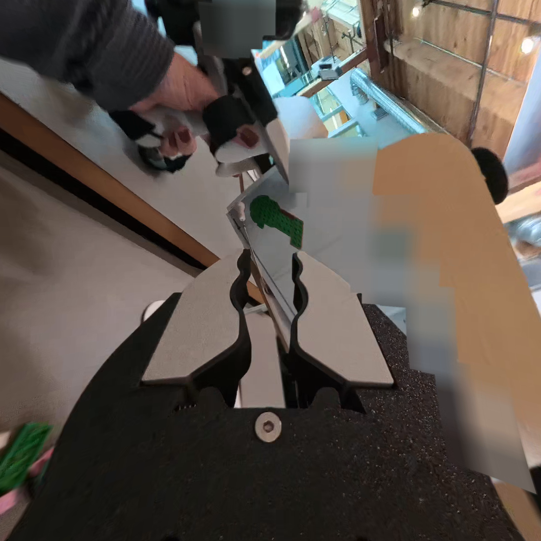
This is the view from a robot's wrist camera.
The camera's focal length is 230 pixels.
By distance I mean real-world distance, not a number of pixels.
how far away is pixel (38, 230) from pixel (208, 148)
Answer:
approximately 41.1cm
Next, the distance between pixel (460, 13) and pixel (182, 93).
Answer:
approximately 511.4cm
How far away from the viewer does pixel (379, 67) sit?
Answer:
approximately 495.6cm
